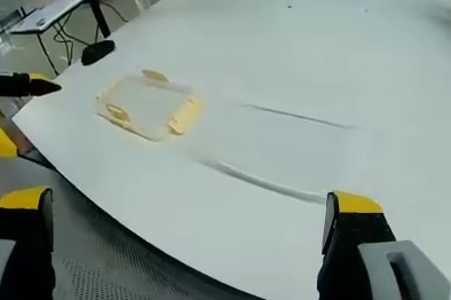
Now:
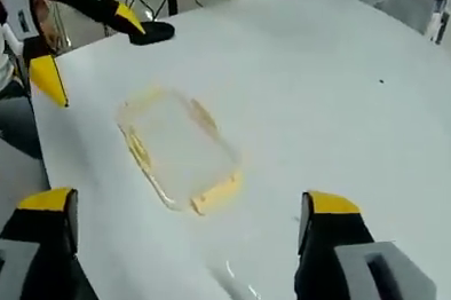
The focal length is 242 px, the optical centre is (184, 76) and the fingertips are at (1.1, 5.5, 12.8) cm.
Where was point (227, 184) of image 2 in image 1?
[189, 105]
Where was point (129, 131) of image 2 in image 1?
[108, 107]
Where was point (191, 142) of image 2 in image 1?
[154, 97]
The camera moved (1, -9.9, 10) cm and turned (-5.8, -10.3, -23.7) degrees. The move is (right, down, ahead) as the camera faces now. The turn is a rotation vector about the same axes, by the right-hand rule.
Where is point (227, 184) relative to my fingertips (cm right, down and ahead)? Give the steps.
Match in image 1: (189, 105)
Lens distortion: too large to triangulate
Depth ≈ 25.6 cm
Right of the camera ≈ 5.0 cm
Down from the camera ≈ 12.4 cm
Offset = (right, down, depth) - fingertips = (5.0, 12.4, 25.6) - (1.1, 5.5, 12.8) = (3.9, 6.9, 12.8) cm
Between the fingers? no
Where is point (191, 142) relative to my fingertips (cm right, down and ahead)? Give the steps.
Match in image 1: (154, 97)
Lens distortion: small
Without the rotation = (154, 97) rotated by (5.8, 10.3, 23.7) degrees = (196, 68)
Disparity in y = 68 - 142 = -74 px
Pixels from centre = 68 - 76 = -8 px
Depth = (focal length * move down - pixels from centre * move ahead) / disparity = (242 * (-9.9) - (-8) * 10) / (-74) = (-2395.8 - (-80)) / (-74) = -2315.8 / (-74) = 31.3 cm
Right of the camera ≈ 1.0 cm
Down from the camera ≈ 8.8 cm
Offset = (right, down, depth) - fingertips = (1.0, 8.8, 31.3) - (1.1, 5.5, 12.8) = (-0.1, 3.3, 18.5) cm
Between the fingers? no
